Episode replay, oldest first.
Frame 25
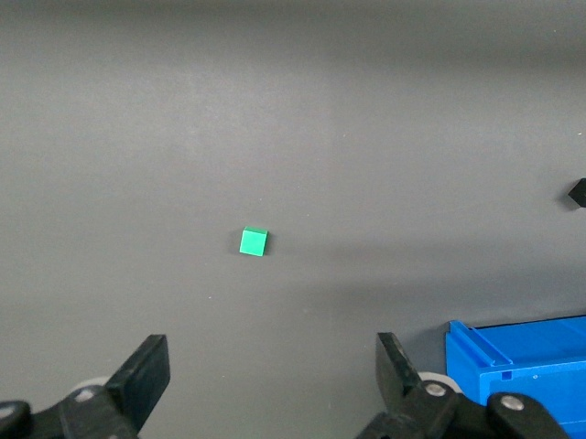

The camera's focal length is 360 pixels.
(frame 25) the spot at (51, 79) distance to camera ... 53.5 cm
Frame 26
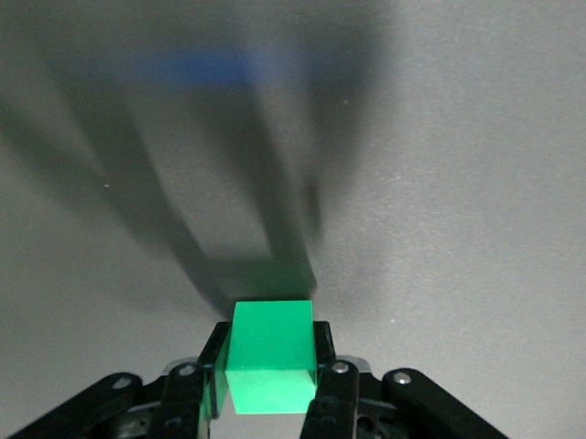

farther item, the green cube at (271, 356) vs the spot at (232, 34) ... the green cube at (271, 356)
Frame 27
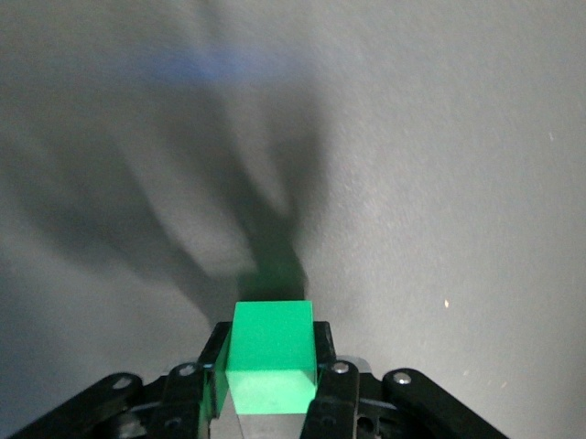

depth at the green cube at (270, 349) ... 13.6 cm
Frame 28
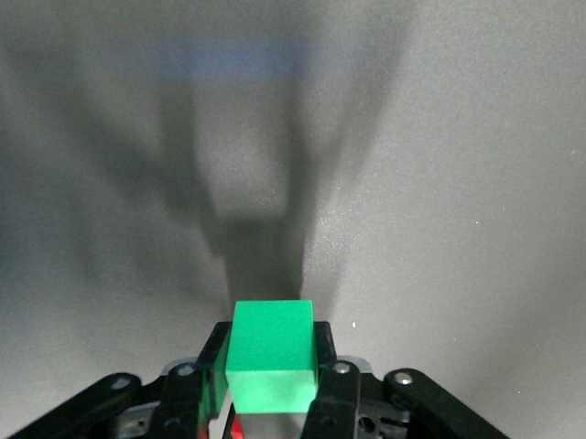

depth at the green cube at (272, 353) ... 13.5 cm
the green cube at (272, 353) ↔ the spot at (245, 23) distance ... 12.2 cm
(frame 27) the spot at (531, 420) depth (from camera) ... 27.3 cm
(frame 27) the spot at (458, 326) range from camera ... 20.3 cm
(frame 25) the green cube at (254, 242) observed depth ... 56.0 cm
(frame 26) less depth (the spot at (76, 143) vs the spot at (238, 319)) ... the spot at (76, 143)
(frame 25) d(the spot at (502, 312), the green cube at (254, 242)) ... 44.1 cm
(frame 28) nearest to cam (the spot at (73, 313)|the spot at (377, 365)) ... the spot at (73, 313)
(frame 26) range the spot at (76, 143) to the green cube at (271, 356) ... 10.2 cm
